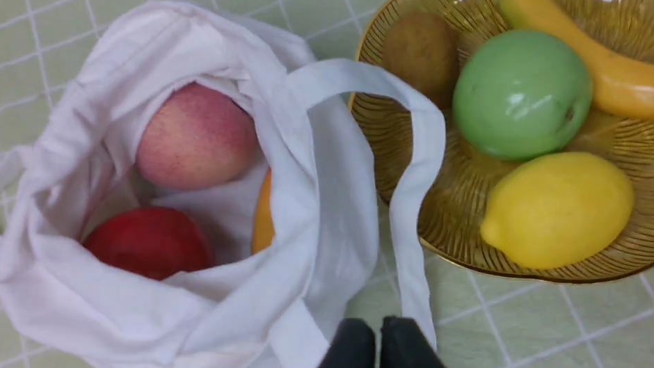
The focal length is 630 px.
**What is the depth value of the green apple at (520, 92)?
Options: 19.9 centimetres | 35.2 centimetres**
35.2 centimetres

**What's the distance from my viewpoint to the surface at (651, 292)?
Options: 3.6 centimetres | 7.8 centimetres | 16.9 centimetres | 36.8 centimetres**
36.8 centimetres

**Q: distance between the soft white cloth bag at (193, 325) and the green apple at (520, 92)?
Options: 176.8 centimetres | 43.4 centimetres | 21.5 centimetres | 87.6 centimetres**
21.5 centimetres

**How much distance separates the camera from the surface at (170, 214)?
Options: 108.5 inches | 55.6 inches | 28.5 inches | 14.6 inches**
14.6 inches

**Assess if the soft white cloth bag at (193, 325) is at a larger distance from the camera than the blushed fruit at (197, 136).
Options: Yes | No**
No

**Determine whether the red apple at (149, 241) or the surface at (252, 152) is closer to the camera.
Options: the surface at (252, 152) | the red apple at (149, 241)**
the red apple at (149, 241)

